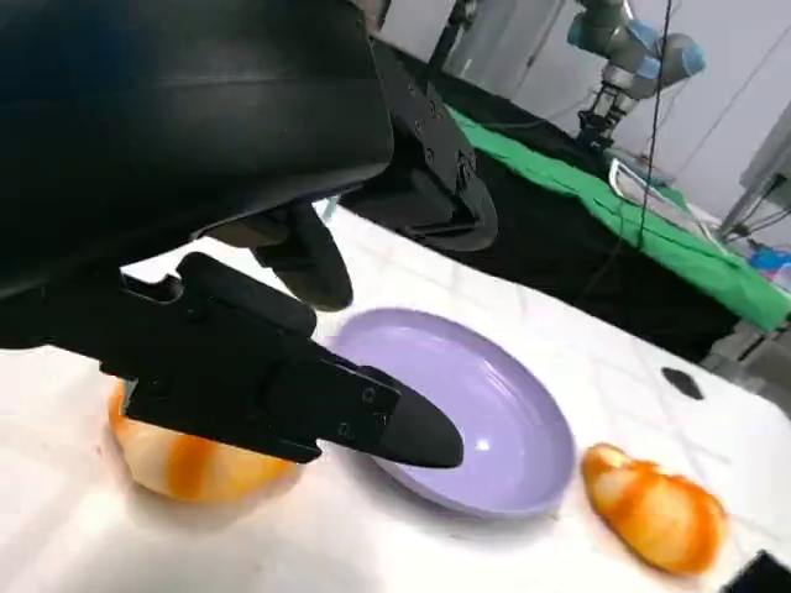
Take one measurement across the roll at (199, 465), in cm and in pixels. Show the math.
Real span ≈ 8.4 cm
Edges: (109, 423), (260, 495)
Span in pixels = √((260 − 109)² + (495 − 423)²) = 167 px
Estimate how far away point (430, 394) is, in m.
0.38
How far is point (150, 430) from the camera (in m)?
0.23
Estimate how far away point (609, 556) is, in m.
0.32
